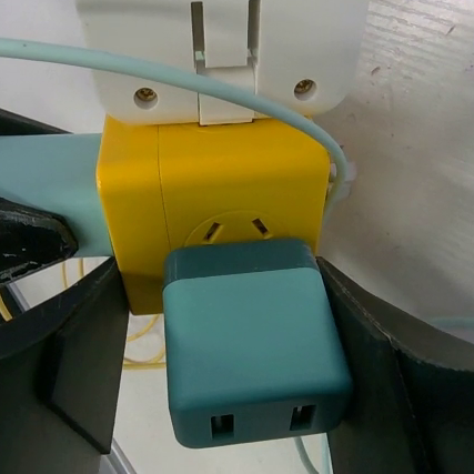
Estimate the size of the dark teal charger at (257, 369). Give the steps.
True span ≈ 4.8 cm
Opposite edges: (243, 243), (266, 440)
Apparent span = sqrt((266 - 243)^2 + (440 - 243)^2) = 198 px
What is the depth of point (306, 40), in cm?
9.6
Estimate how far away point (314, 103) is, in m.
0.108
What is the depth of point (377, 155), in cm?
16.0
